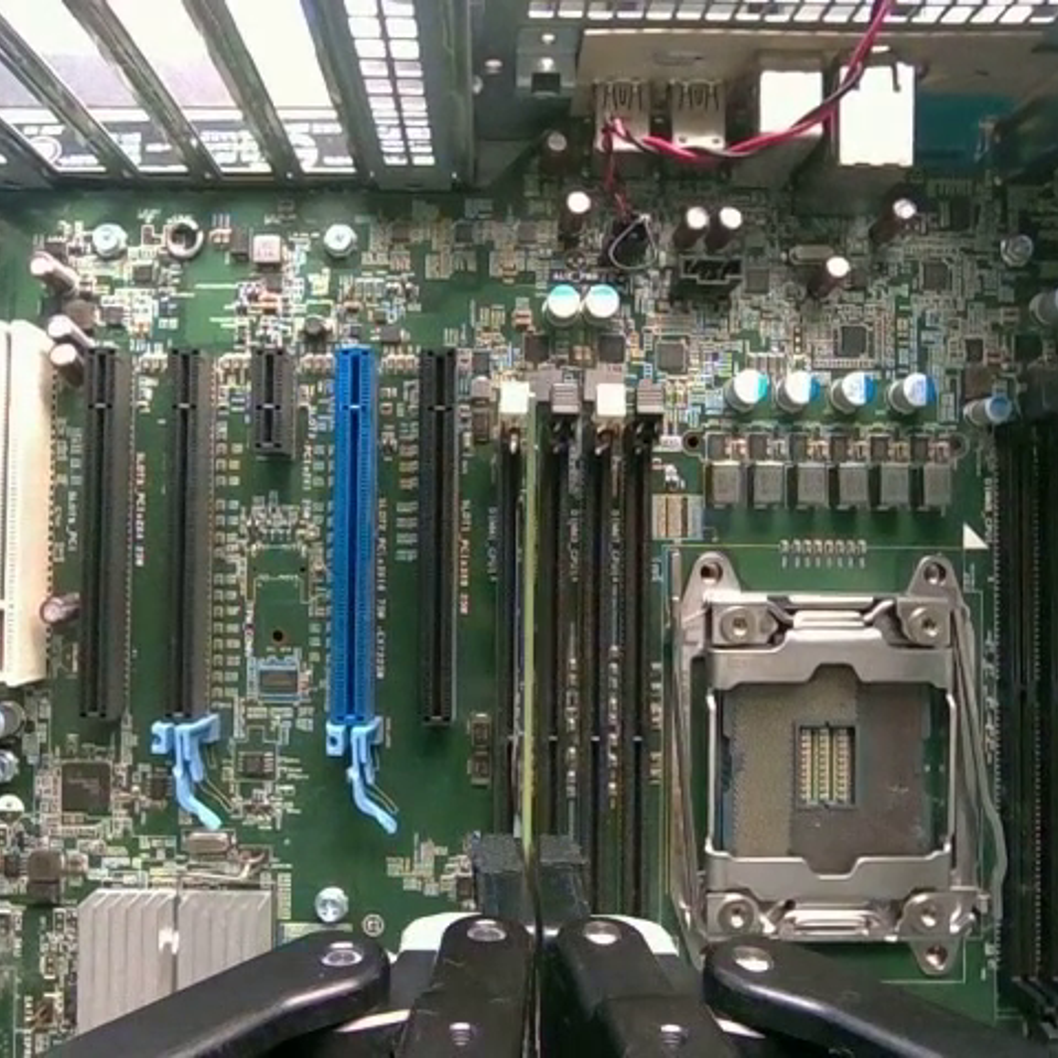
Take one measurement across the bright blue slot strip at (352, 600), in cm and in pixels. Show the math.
Physical size ≈ 11.0 cm
Opposite edges: (341, 347), (363, 814)
Size in the image = √((363 − 341)² + (814 − 347)²) = 468 px
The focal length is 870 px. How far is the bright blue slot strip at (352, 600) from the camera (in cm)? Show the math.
Depth = focal length × physical size ÷ size in the image = 870 × 11.0 ÷ 468 = 20.4 cm
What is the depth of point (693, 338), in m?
0.22
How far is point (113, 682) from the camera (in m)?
0.21
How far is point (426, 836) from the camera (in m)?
0.21
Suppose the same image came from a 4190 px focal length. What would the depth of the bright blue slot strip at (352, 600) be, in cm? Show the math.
Depth = focal length × physical size ÷ size in the image = 4190 × 11.0 ÷ 468 = 98.5 cm
